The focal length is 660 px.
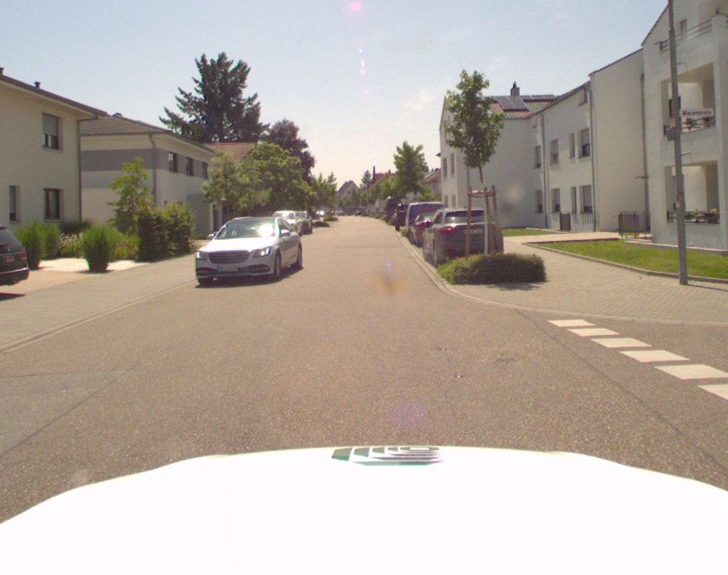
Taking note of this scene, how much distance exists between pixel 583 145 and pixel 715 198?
12396 millimetres

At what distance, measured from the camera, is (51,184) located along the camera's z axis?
25349 mm

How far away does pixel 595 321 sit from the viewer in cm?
872

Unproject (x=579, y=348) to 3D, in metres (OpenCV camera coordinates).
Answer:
(2.25, 0.60, 6.95)

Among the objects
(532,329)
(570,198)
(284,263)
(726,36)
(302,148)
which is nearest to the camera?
(532,329)

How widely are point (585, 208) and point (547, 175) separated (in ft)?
20.4

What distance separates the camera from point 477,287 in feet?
42.6

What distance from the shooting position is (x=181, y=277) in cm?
1772

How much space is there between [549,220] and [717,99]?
21651mm

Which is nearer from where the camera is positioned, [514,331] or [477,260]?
[514,331]

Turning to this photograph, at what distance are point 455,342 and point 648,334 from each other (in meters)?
2.27

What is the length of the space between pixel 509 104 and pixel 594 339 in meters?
40.6

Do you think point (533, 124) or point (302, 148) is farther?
point (302, 148)

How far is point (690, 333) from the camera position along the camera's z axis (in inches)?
299

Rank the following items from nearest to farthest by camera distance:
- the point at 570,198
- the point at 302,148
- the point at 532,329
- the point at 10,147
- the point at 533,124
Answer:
1. the point at 532,329
2. the point at 10,147
3. the point at 570,198
4. the point at 533,124
5. the point at 302,148

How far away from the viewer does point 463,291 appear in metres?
12.4

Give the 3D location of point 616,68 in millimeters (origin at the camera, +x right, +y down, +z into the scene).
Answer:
(12208, -10452, 30358)

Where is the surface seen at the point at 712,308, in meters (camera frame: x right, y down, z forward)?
(4.97, 0.27, 9.38)

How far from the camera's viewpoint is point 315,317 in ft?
31.5

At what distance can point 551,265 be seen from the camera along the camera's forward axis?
16.8 metres

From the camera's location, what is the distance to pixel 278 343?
7.91 metres

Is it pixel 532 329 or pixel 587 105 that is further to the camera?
pixel 587 105

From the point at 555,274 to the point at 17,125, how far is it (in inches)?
747
